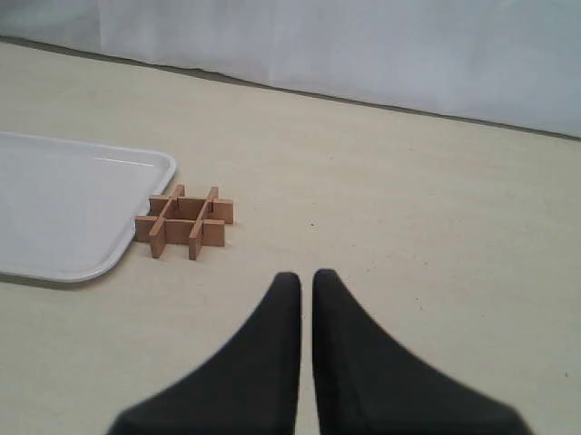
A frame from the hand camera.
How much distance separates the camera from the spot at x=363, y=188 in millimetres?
about 485 millimetres
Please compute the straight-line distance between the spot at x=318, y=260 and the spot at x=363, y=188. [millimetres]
about 132 millimetres
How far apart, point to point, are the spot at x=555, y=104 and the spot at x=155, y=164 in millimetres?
about 520 millimetres
